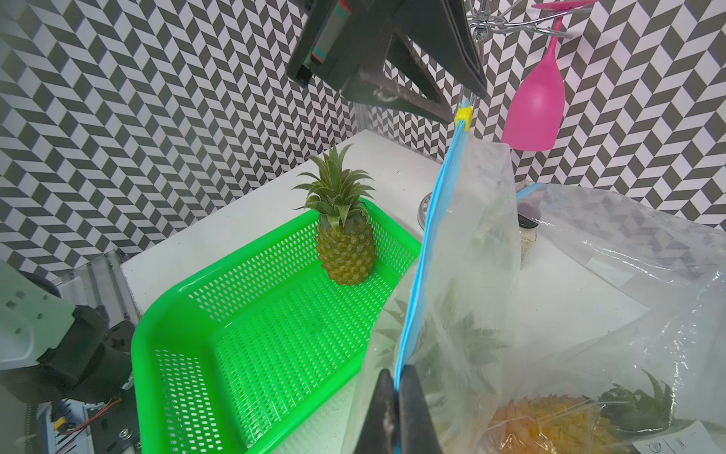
Question: To move the bagged pineapple to the centre of the picture, should it be slid left or right?
Answer: Left.

Question: Would the bagged pineapple survive a crop that discards everything to the left of the gripper?
Answer: Yes.

